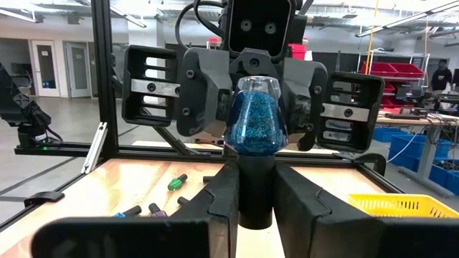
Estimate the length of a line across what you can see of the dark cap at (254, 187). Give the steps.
Actual size ≈ 3.1 cm
Edges: (254, 229), (255, 157)
Size in pixels = √((255 - 254)² + (229 - 157)²) = 72 px
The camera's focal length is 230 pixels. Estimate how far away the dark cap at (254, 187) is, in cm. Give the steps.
Distance = focal length · actual size / size in pixels = 230 · 3.1 / 72 = 9.9 cm
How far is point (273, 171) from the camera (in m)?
0.095
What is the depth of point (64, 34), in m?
4.923
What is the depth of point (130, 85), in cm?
16.7
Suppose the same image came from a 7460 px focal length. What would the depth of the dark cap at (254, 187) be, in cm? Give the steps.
Distance = focal length · actual size / size in pixels = 7460 · 3.1 / 72 = 321.2 cm
